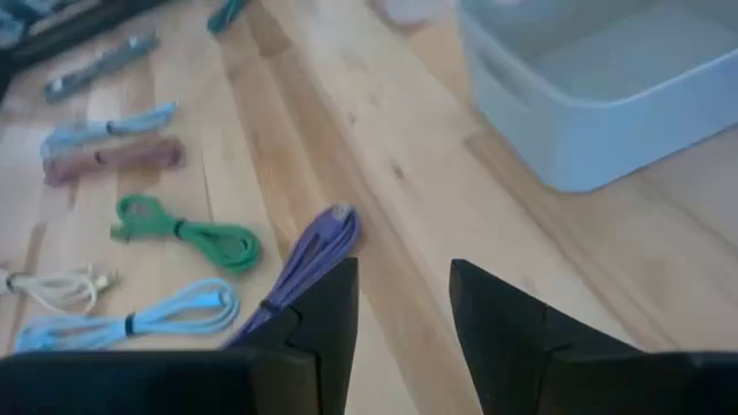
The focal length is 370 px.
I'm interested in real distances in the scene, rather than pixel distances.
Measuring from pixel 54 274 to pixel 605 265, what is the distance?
0.405 metres

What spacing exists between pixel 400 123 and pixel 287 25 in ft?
0.776

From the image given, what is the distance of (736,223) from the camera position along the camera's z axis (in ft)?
0.640

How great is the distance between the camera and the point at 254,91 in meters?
0.383

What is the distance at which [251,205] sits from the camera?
0.294m

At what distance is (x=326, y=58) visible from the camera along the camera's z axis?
382 mm

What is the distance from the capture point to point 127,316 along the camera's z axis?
26.1cm

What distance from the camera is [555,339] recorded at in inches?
2.39

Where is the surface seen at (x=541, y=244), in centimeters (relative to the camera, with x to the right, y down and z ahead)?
(10.0, 2.1, 21.6)

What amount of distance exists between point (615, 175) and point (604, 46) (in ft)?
0.438

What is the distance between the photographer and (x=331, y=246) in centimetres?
24.2

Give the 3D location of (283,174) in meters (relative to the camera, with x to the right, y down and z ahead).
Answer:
(-0.070, -0.028, 0.304)

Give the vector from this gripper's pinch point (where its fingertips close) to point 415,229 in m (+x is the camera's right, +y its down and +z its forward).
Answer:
(0.020, -0.005, 0.135)

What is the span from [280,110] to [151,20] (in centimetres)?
37.5

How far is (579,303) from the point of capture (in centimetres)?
19.4

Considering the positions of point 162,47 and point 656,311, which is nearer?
point 656,311

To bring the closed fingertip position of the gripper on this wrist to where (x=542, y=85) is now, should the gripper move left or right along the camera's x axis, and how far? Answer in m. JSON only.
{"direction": "right", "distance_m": 0.073}

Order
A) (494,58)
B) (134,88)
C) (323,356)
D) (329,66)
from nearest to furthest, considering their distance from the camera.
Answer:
(323,356) < (494,58) < (329,66) < (134,88)

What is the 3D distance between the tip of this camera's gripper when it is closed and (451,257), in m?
0.124

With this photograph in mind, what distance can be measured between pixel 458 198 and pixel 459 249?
1.48 inches

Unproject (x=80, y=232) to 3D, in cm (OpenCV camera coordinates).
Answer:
(-26.1, 2.1, 33.2)

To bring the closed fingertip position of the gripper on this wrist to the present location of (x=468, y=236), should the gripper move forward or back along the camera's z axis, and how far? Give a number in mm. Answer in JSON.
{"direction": "forward", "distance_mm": 122}

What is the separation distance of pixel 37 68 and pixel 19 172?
0.262 m

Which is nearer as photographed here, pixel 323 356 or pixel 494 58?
pixel 323 356

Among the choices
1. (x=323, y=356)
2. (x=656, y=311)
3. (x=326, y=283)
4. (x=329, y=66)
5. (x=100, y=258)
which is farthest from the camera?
(x=329, y=66)

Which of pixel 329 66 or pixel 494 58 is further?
pixel 329 66

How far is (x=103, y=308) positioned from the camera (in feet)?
0.906
